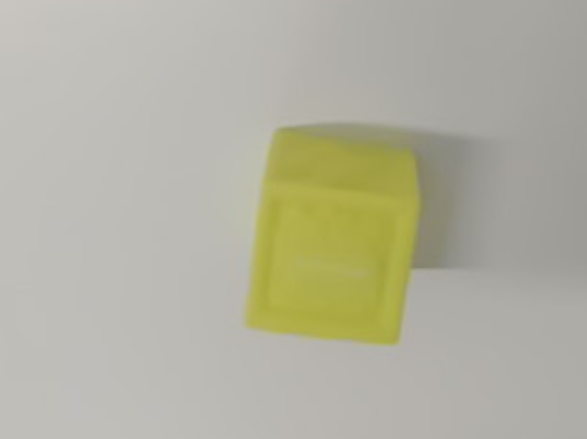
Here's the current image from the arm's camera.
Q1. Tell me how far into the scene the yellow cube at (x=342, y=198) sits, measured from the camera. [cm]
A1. 32.2 centimetres

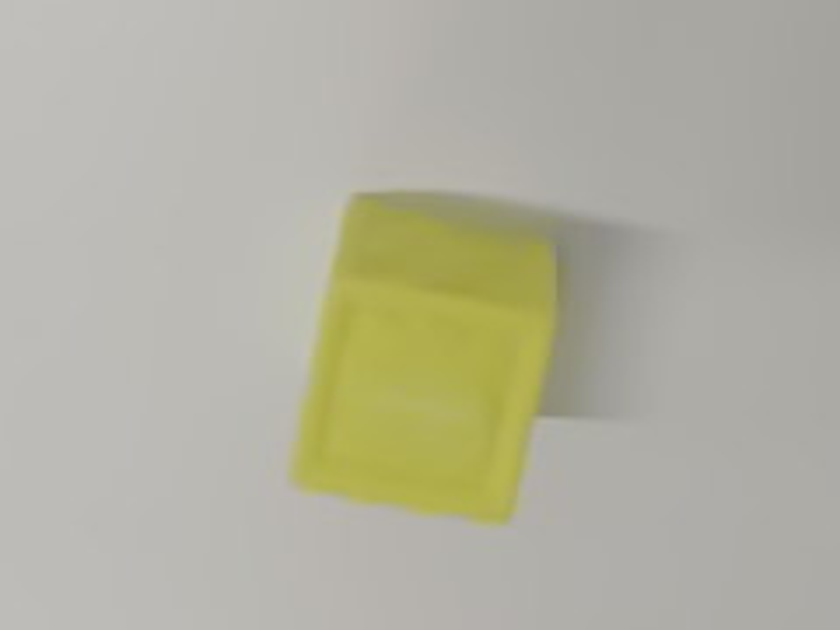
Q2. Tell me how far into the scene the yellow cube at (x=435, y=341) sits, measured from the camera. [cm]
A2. 40.9 centimetres

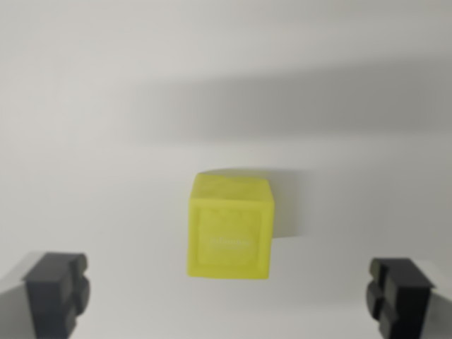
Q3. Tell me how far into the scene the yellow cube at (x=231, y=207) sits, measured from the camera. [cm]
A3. 22.3 centimetres

